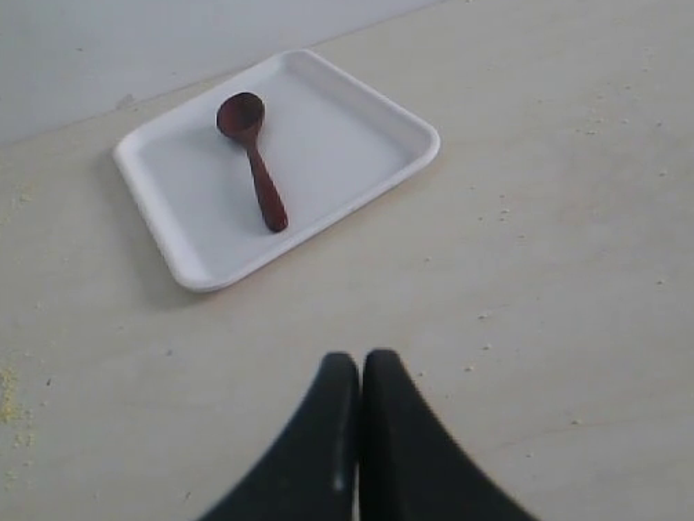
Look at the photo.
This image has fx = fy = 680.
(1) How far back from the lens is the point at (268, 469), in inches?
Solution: 3
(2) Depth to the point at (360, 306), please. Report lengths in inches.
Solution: 15
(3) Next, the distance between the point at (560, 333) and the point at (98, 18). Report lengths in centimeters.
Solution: 51
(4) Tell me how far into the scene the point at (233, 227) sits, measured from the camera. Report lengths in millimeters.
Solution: 466
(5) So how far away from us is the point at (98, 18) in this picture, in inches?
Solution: 24
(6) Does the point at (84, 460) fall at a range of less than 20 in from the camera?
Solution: yep
